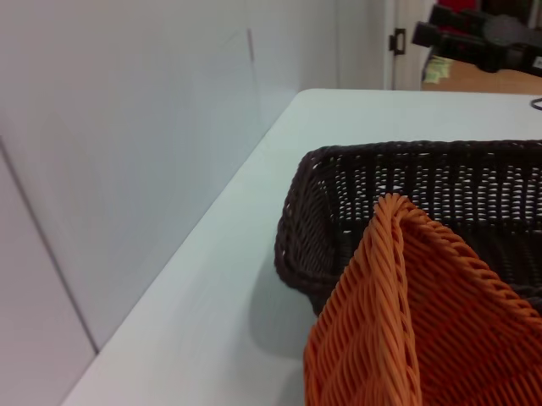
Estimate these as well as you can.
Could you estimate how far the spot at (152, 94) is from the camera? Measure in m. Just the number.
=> 0.549
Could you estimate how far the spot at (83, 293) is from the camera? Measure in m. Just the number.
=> 0.491
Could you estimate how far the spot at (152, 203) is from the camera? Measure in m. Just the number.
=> 0.576
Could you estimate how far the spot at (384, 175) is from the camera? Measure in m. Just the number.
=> 0.602
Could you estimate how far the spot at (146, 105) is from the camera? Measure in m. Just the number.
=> 0.544
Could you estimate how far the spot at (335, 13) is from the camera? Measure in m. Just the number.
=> 1.158
